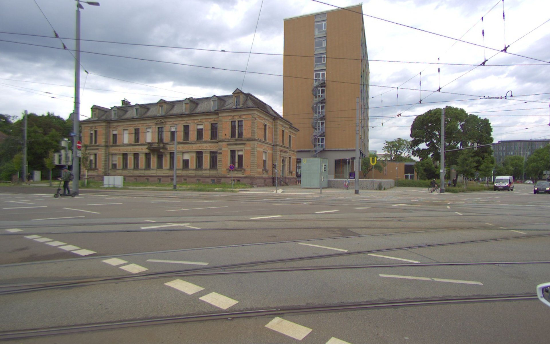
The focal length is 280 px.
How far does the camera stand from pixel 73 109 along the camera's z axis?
20603 millimetres

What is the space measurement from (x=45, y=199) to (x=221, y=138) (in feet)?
91.4

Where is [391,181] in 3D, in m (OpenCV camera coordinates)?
(20.16, 1.25, 49.84)

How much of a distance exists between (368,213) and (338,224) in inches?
119

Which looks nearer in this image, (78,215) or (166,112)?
(78,215)

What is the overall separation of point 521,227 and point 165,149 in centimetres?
4579

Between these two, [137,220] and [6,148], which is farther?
[6,148]

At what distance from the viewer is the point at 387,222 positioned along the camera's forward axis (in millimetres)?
9302

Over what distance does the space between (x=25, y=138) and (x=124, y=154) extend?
19.7 metres

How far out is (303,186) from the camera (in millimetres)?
35101

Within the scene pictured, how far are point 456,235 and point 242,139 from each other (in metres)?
34.9

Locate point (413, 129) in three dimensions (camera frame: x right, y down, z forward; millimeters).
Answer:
(37358, -11801, 77435)

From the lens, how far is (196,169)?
44.1 metres

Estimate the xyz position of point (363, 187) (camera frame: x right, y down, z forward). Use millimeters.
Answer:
(11446, 1664, 37225)

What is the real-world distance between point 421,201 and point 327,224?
10966 mm

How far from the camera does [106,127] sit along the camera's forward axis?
50670 millimetres

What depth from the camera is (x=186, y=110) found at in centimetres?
4420

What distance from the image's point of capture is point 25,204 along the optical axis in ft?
40.4

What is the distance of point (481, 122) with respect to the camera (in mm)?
67690

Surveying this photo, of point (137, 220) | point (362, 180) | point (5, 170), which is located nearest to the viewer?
point (137, 220)

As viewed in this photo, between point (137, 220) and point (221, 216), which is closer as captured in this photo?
point (137, 220)

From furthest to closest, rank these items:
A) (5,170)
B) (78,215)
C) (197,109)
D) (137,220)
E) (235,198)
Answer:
(5,170) > (197,109) > (235,198) > (78,215) > (137,220)

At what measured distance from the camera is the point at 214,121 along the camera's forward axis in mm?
43196
